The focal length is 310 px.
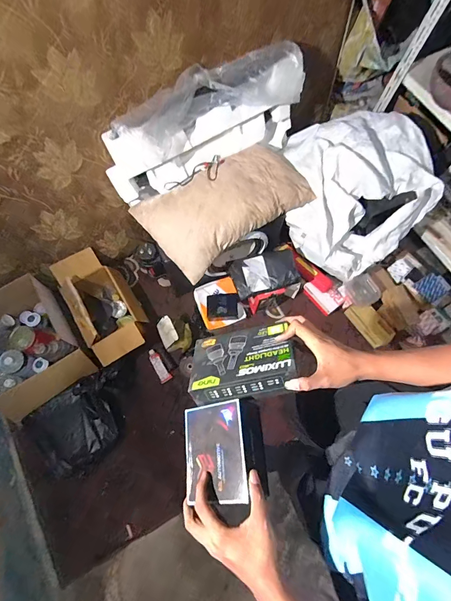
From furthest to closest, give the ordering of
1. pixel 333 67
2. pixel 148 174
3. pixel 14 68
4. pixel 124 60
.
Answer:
pixel 333 67 → pixel 148 174 → pixel 124 60 → pixel 14 68

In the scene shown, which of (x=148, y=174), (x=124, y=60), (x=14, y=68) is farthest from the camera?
(x=148, y=174)

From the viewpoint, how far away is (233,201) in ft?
3.661

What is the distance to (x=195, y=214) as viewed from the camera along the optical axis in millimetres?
1087

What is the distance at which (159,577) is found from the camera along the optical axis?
114.7 cm

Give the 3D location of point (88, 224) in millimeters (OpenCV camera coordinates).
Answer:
(-567, -316, 1282)

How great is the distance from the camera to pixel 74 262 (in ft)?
4.295

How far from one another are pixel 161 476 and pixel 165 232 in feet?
3.189

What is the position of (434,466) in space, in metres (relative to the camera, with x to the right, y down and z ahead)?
(0.192, 0.153, 0.283)

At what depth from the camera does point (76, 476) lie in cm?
120.2

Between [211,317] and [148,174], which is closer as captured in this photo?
[148,174]

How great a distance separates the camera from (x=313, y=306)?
154.8 cm

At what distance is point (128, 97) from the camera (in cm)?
99.4

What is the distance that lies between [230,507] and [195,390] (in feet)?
0.564

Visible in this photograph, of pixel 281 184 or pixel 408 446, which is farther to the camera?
pixel 281 184

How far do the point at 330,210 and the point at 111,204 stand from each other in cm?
88.2

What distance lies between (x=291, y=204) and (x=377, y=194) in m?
0.317

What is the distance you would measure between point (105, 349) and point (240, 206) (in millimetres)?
773

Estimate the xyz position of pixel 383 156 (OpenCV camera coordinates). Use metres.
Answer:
(0.599, -0.546, 1.167)

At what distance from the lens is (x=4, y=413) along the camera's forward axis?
1298 millimetres

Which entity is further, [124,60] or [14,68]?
[124,60]

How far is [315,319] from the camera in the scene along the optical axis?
1540mm

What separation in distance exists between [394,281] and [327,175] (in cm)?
68.0
